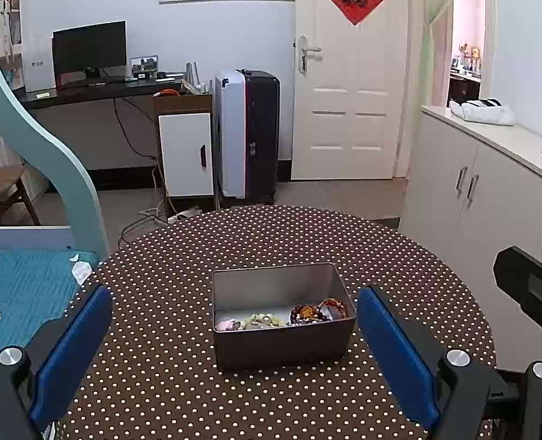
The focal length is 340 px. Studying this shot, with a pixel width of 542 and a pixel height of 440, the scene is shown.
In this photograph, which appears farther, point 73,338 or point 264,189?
point 264,189

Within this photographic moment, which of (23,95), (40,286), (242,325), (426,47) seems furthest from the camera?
(426,47)

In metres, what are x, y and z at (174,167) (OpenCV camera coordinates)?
(-0.506, -0.275, 1.713)

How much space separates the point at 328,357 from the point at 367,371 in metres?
0.049

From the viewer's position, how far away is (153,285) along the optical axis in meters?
0.443

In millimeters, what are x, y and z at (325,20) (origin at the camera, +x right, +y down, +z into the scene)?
(379, -1261, 1884)

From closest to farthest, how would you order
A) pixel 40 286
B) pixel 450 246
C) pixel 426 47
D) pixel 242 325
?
1. pixel 242 325
2. pixel 40 286
3. pixel 450 246
4. pixel 426 47

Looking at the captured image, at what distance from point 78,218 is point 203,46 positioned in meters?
1.582

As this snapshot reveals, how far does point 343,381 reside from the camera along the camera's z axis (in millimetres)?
327

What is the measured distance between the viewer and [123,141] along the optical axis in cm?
217.5

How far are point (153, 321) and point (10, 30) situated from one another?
2.241m

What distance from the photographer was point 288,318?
1.327 ft

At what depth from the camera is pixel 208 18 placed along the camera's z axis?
6.152 ft

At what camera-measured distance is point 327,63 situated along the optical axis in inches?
79.95

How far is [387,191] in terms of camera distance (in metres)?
2.364

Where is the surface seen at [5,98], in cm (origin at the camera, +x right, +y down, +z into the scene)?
(-67.6, -30.4, 62.9)

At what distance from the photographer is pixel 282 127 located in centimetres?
231.0

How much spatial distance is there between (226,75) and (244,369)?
1769 millimetres

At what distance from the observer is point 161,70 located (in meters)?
1.956

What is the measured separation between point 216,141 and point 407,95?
1.434 m

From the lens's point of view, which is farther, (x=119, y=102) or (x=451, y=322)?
(x=119, y=102)

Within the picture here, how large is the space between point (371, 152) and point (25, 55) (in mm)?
2576

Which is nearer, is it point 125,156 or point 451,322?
point 451,322
